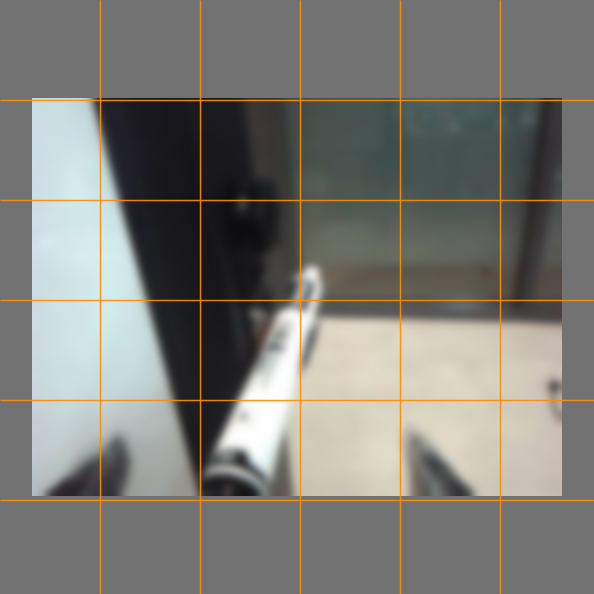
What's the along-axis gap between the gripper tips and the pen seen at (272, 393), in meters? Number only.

0.020

